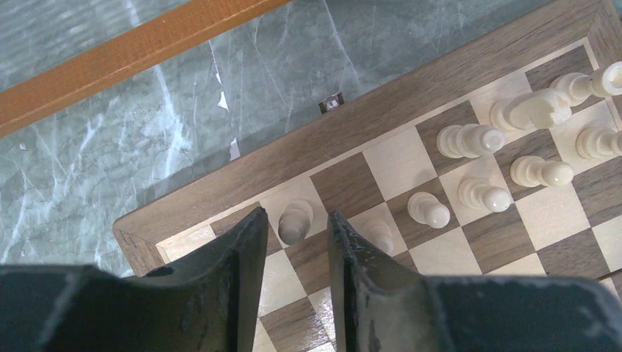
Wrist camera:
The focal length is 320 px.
aim check on the pawn near (534, 171), tolerance 50 millimetres
A. No
B. Yes
A.
Is the gripper pointing at the board near (357, 160) tightly enough, meaning within 10 millimetres?
A. No
B. Yes
A.
How far ahead of the fingertips is the board near (357, 160), measured along the gripper's pointing direction?
A. 67 millimetres
B. 47 millimetres
C. 33 millimetres
C.
